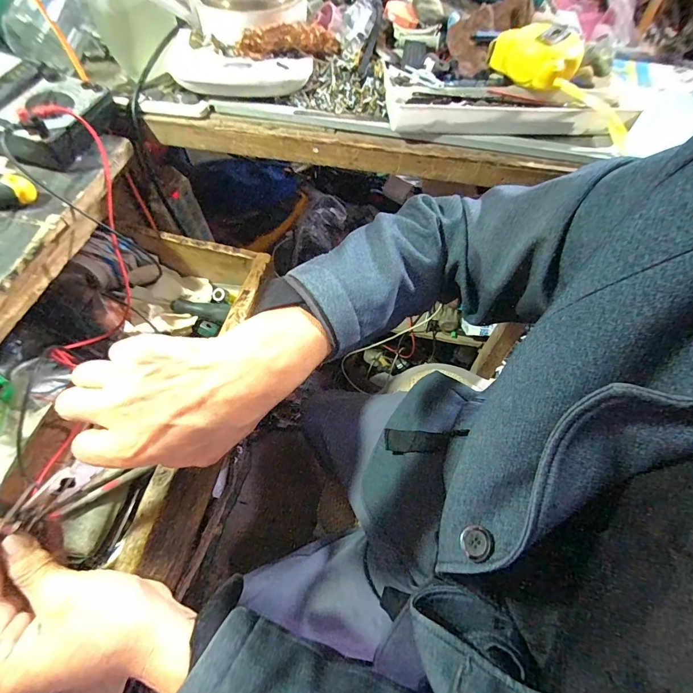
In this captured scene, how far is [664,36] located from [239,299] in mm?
2434

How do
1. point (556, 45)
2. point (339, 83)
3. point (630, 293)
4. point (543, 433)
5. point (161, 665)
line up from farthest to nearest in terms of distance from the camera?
1. point (339, 83)
2. point (556, 45)
3. point (161, 665)
4. point (543, 433)
5. point (630, 293)

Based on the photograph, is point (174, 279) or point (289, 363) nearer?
point (289, 363)

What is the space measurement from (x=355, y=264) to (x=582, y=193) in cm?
16.6

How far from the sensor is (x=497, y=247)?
0.30 meters

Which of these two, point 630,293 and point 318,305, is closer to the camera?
point 630,293

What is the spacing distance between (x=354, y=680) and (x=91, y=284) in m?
0.52

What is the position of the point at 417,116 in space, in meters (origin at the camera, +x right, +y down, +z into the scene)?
(0.075, -0.241, 0.397)

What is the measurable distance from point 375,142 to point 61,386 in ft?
1.54

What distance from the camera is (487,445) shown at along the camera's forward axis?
24.0 cm

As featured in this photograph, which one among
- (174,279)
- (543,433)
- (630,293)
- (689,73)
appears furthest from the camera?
(689,73)

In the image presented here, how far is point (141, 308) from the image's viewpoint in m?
0.50

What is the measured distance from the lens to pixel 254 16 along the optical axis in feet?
1.40

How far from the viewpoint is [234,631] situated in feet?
0.91

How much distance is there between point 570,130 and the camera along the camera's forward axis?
41.4 centimetres

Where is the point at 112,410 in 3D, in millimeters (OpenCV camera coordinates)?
(-145, 40, 234)

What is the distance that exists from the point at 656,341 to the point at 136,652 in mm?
358

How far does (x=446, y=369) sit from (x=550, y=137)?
0.38m

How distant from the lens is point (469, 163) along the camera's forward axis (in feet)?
1.36

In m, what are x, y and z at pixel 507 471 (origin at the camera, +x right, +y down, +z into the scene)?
(0.099, 0.077, 0.232)

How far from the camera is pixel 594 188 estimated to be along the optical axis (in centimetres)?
25.7

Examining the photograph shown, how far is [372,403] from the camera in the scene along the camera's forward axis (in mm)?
622

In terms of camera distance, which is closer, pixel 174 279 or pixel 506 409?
pixel 506 409
